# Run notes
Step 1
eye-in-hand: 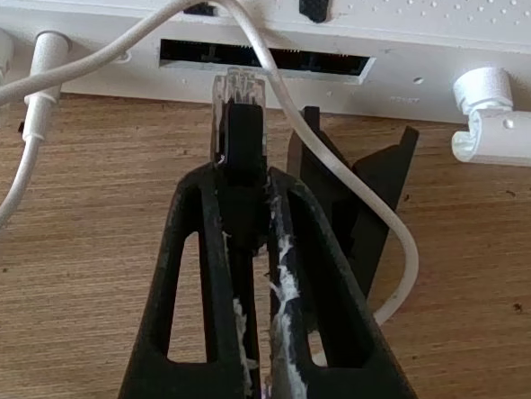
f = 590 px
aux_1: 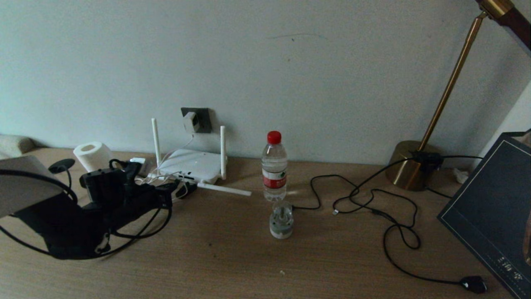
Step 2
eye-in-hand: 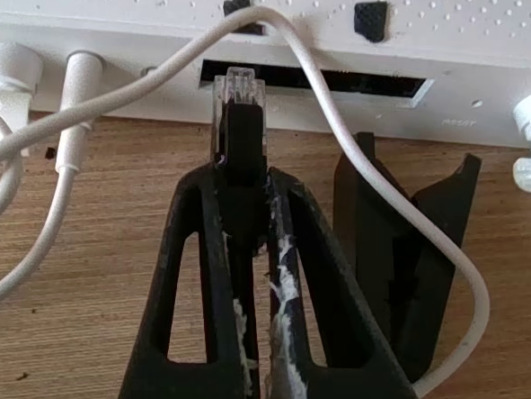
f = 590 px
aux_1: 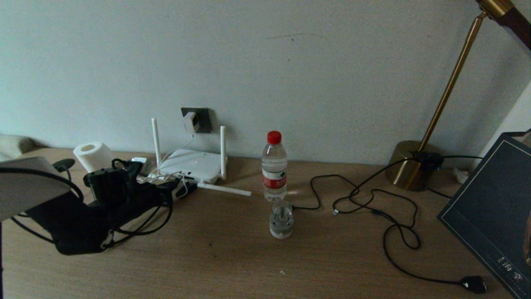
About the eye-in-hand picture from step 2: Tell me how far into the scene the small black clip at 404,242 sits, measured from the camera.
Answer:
approximately 0.154 meters
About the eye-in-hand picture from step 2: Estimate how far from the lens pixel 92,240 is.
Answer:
approximately 0.155 meters
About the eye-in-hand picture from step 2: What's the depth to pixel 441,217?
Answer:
approximately 0.157 meters
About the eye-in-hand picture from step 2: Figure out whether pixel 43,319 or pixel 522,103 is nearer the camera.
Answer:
pixel 43,319
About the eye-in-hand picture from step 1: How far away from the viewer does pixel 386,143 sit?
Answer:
approximately 0.200 meters
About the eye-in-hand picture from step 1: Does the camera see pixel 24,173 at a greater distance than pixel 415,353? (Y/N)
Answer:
N
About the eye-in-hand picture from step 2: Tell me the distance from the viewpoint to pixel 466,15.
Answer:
approximately 0.165 meters
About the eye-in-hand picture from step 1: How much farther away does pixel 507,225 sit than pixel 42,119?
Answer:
approximately 0.046 meters
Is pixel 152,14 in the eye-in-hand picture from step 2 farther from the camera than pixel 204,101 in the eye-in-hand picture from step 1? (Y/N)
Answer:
N
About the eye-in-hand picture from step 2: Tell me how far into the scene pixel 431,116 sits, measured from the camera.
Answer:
approximately 0.180 meters
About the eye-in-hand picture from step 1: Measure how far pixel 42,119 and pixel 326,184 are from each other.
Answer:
approximately 0.079 meters
